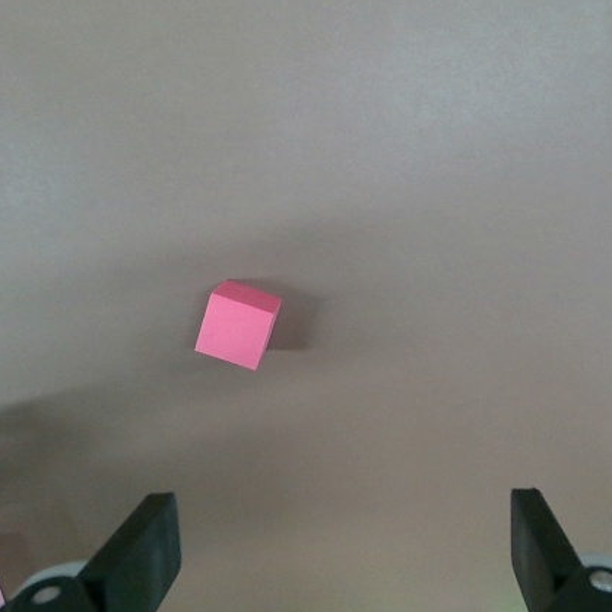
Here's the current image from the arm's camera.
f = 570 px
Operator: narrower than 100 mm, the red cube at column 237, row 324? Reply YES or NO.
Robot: YES
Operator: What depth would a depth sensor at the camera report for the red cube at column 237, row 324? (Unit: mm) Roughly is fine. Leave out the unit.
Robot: 514
